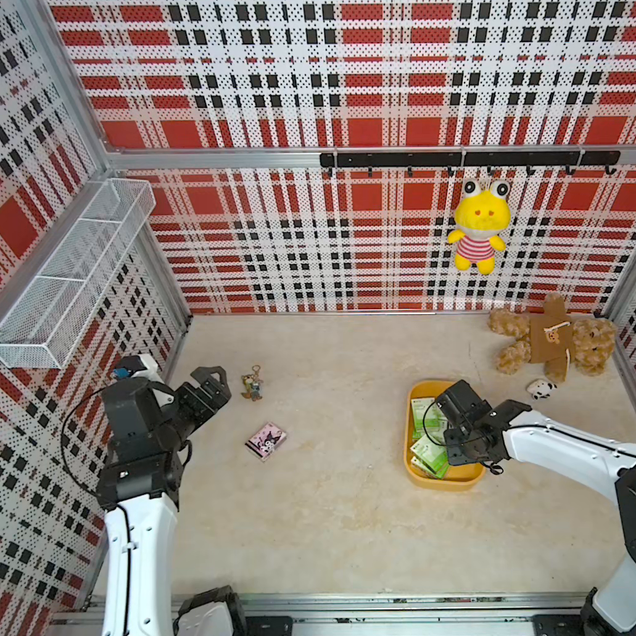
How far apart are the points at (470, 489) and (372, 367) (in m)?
0.381
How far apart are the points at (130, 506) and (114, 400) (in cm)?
13.0
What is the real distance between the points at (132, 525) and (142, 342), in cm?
71.8
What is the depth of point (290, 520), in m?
0.888
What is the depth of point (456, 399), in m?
0.728
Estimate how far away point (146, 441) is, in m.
0.560
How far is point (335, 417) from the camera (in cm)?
103.3
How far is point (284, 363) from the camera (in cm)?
114.7
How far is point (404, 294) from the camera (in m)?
1.267
